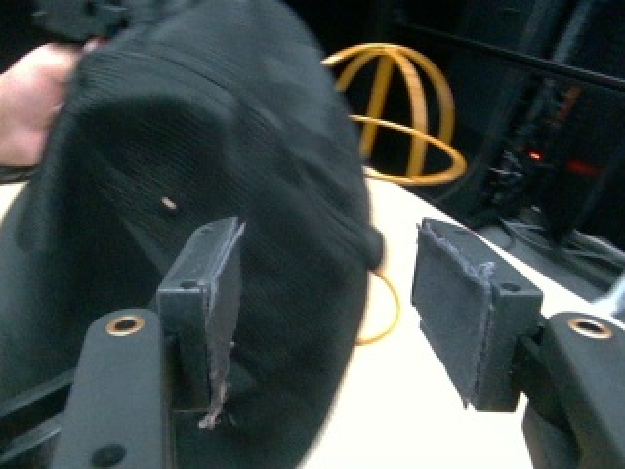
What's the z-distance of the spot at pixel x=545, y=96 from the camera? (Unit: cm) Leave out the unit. 195
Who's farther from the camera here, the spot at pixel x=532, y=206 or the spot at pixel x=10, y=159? spot at pixel x=532, y=206
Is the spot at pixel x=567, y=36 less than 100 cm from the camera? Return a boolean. False
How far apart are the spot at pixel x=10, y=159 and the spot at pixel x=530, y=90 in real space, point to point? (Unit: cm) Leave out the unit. 211
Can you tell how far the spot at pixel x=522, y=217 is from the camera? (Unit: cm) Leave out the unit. 220
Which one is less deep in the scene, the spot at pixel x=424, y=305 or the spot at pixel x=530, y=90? spot at pixel x=424, y=305
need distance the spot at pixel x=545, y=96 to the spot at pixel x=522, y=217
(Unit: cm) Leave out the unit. 59
